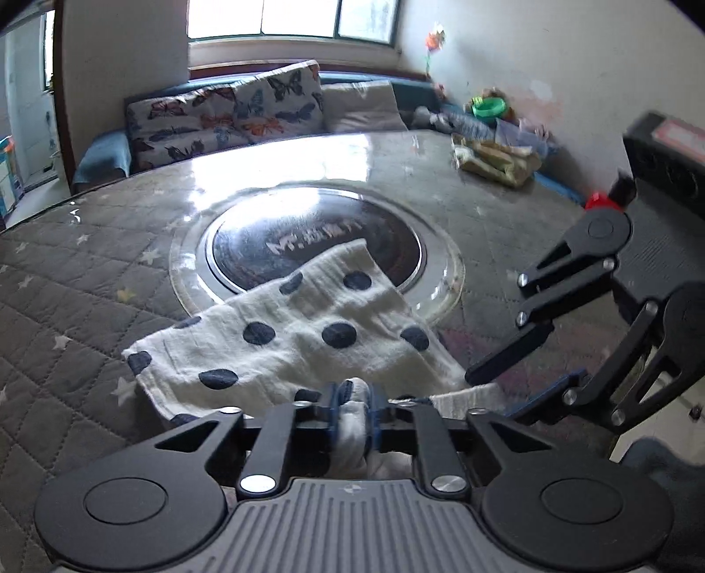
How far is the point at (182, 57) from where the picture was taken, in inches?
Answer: Its depth is about 50.1 inches.
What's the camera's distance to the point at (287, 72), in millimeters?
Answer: Roughly 1513 millimeters from the viewpoint.
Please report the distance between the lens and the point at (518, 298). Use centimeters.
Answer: The camera is 30.9 centimeters from the point at (518, 298).
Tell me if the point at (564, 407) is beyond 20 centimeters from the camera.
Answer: No.
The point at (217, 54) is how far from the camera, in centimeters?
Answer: It's about 172.7 centimeters away.
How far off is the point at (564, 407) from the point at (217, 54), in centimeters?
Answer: About 276.1 centimeters apart.
